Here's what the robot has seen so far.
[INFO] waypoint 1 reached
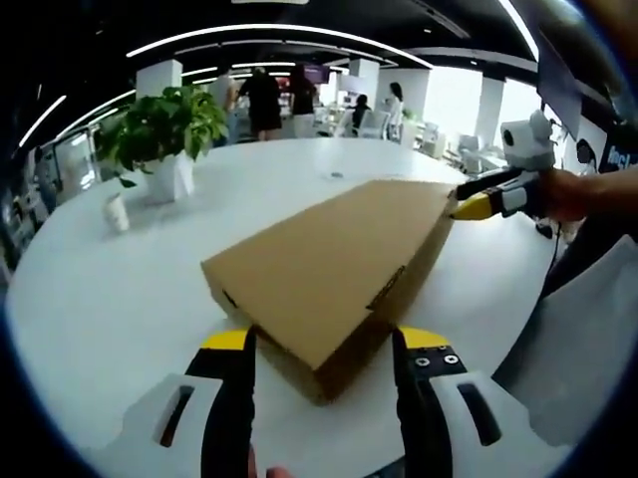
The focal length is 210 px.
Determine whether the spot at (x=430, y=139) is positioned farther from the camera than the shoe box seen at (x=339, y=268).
yep
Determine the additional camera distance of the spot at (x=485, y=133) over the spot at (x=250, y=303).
128.6 inches.
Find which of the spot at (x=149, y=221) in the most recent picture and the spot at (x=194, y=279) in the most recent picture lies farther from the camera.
It's the spot at (x=149, y=221) in the most recent picture.
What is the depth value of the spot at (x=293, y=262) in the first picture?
The camera is 5.4 inches from the spot at (x=293, y=262) in the first picture.
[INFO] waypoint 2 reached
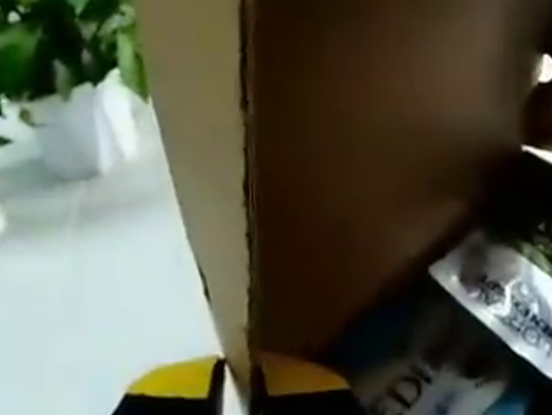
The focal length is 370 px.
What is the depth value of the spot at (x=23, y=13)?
Estimated at 11.0 inches.
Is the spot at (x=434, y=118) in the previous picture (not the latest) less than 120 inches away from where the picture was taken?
nope
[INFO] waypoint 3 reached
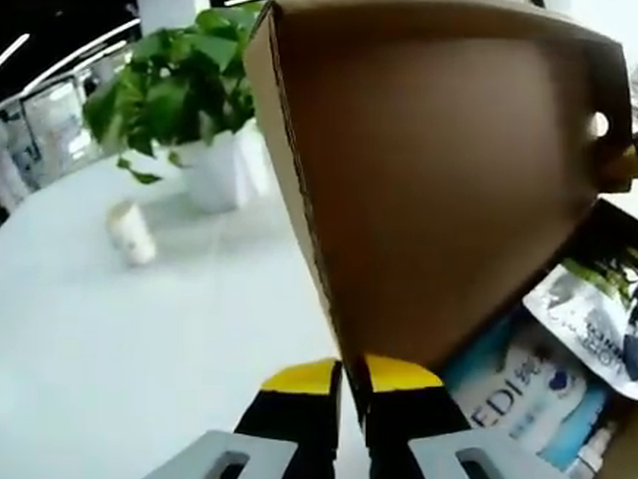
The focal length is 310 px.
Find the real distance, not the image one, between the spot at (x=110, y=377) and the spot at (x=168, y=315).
Around 4.3 inches, point to point.
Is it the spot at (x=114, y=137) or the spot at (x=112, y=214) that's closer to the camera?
Should be the spot at (x=114, y=137).
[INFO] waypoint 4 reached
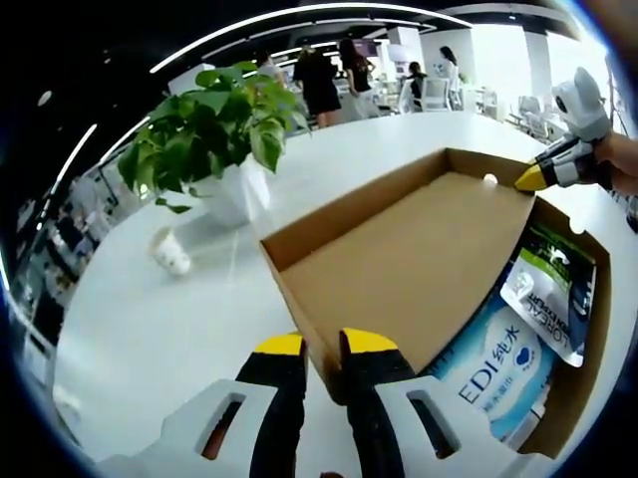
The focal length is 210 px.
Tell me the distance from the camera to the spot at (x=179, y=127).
9.2 inches from the camera.
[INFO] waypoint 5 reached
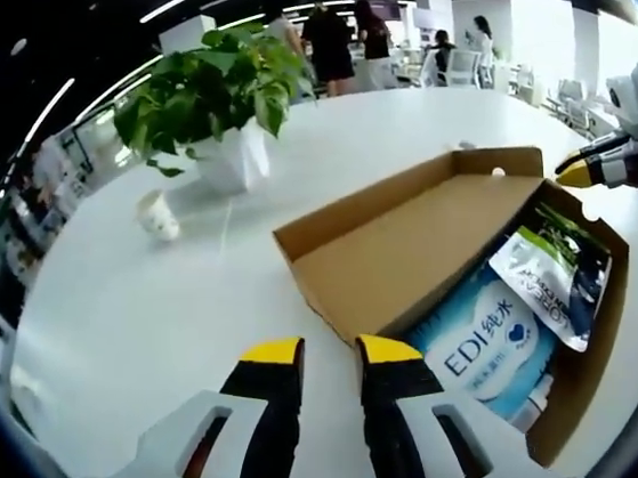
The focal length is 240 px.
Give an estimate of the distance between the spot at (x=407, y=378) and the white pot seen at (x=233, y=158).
approx 16.1 inches
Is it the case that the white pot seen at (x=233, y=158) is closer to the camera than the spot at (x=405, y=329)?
nope
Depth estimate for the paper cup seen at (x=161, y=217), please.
It's about 13.7 inches away.
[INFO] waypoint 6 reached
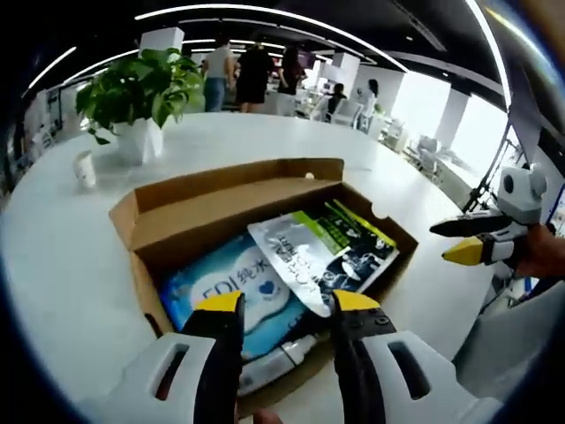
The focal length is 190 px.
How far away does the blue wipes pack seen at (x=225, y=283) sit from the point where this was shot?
Approximately 6.6 inches.
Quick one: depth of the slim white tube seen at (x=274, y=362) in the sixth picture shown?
It's 5.0 inches away.
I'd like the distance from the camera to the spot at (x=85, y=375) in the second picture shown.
Roughly 9.4 inches from the viewpoint.
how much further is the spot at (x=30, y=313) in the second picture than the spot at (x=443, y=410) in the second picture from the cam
My estimate is 4.6 inches.
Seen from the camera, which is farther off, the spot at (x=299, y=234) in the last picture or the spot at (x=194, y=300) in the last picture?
It would be the spot at (x=299, y=234) in the last picture.
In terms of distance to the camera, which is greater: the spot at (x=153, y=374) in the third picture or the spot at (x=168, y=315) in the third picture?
Looks like the spot at (x=168, y=315) in the third picture.
